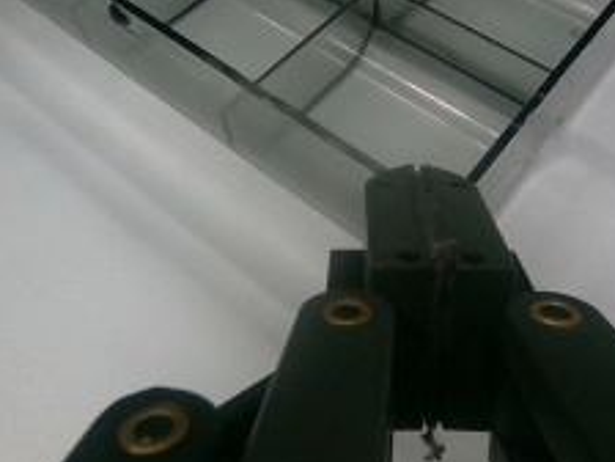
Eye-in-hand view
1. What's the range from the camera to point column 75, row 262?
15.9 centimeters
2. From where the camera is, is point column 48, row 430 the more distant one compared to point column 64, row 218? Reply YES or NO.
NO
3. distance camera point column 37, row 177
17.3 centimeters
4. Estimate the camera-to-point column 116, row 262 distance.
15.8 centimeters
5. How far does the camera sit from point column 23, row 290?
15.6 centimeters
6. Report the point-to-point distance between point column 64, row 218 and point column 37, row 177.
1.7 centimeters
